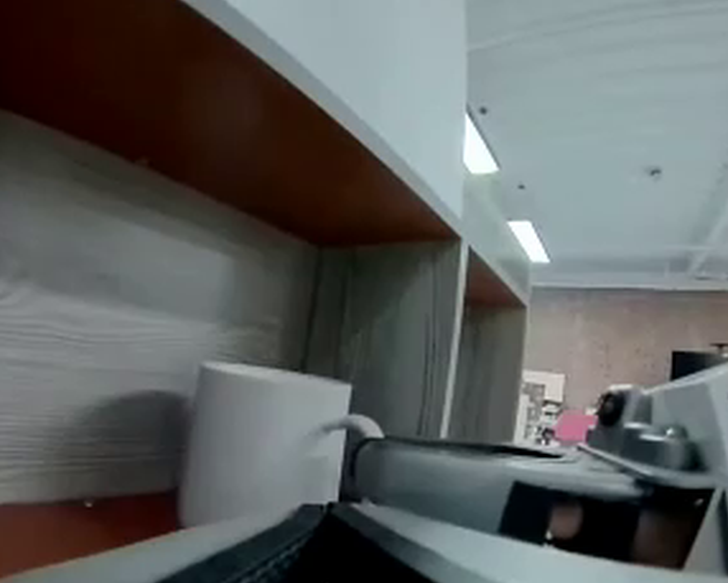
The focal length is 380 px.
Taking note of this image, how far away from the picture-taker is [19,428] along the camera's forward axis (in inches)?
5.78

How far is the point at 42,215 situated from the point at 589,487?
0.895 feet

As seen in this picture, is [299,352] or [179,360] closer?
[179,360]

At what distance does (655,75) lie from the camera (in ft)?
5.971

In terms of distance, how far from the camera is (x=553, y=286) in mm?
5433

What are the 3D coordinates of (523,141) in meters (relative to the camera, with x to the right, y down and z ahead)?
(1.244, -1.180, 2.827)

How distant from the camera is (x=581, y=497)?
0.112 meters

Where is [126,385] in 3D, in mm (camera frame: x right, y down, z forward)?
(-142, 55, 200)

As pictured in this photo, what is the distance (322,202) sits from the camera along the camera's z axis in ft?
0.804

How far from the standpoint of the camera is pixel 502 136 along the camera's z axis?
2.824 m

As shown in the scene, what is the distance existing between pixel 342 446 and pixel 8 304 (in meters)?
0.188

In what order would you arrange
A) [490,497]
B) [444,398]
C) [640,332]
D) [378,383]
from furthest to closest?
1. [640,332]
2. [378,383]
3. [444,398]
4. [490,497]

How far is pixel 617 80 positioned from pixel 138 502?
282.3cm

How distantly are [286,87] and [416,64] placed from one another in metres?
0.475

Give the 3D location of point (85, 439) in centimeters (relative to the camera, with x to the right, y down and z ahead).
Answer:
(-15.7, 8.2, 17.6)

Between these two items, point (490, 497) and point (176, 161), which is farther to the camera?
point (176, 161)

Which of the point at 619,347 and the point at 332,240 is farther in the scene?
the point at 619,347

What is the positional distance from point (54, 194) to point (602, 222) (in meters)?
4.648

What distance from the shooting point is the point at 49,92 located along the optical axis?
0.436 ft

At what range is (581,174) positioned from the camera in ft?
10.125

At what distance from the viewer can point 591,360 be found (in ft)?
15.973

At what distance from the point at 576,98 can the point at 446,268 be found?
266.8 cm

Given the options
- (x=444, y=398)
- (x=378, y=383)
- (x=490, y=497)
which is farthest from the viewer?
(x=378, y=383)
